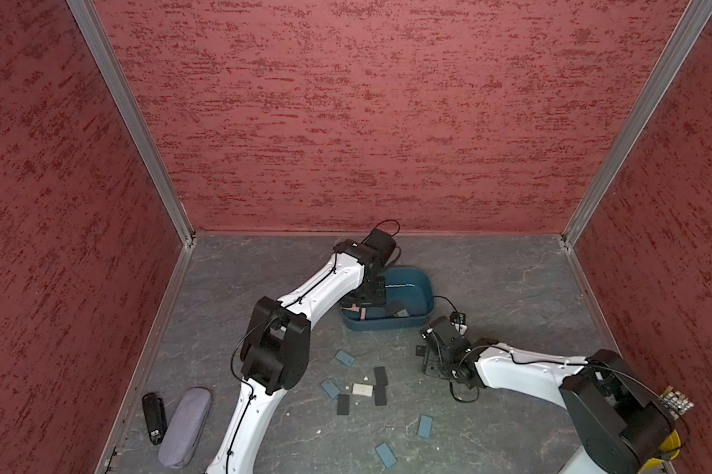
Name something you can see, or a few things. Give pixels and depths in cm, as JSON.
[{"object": "blue eraser", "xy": [425, 425], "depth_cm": 86.7}, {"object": "grey eraser tilted", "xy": [443, 407], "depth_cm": 89.6}, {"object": "black eraser mid right", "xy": [398, 308], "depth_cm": 101.8}, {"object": "blue eraser", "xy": [329, 386], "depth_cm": 91.7}, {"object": "blue eraser tilted top", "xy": [346, 358], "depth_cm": 96.2}]
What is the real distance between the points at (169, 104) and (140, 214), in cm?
28.0
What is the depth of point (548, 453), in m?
0.836
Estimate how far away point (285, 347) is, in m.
0.596
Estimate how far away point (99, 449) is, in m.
0.876
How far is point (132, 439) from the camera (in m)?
0.850
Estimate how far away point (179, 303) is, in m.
1.081
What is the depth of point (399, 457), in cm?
82.7
